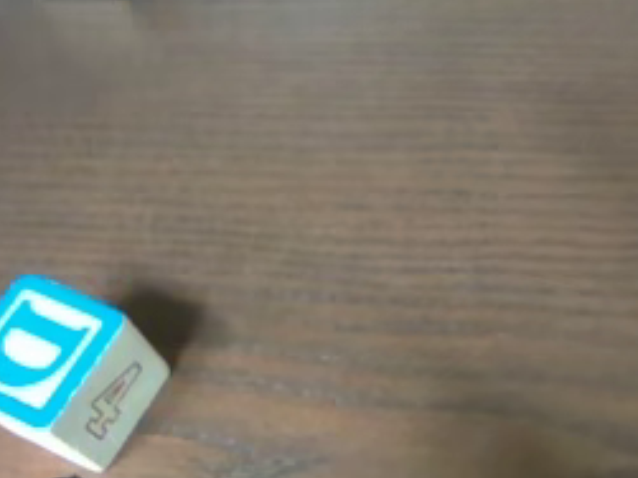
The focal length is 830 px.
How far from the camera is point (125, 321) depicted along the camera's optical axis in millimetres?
193

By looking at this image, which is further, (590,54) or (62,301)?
(590,54)

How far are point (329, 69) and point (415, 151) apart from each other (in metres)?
0.043

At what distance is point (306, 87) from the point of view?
0.260 meters

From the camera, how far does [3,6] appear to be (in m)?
0.305

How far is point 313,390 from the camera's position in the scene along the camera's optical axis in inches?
8.16

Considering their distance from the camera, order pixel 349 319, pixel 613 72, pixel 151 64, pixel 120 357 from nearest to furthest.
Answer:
pixel 120 357 < pixel 349 319 < pixel 613 72 < pixel 151 64

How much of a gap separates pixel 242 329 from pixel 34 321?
48mm

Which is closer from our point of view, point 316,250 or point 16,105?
point 316,250

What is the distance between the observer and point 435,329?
0.686 feet

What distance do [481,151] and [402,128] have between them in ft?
0.082

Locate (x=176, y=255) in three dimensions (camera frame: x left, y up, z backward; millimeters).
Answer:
(37, -4, -236)

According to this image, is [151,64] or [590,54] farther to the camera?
[151,64]

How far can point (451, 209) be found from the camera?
0.745 ft

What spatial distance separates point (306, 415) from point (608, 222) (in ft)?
0.310

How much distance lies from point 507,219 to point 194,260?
0.280 ft

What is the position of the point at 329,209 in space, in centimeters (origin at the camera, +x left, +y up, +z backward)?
(-0.4, 0.8, -23.5)

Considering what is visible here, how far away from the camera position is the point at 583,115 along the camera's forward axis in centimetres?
23.6

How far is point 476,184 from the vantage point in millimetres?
230

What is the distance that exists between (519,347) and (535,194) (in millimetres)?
47

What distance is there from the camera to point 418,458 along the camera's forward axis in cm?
19.3

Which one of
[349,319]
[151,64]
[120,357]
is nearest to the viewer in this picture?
[120,357]

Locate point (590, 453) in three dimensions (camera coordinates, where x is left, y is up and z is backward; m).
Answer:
(-0.063, -0.050, -0.184)
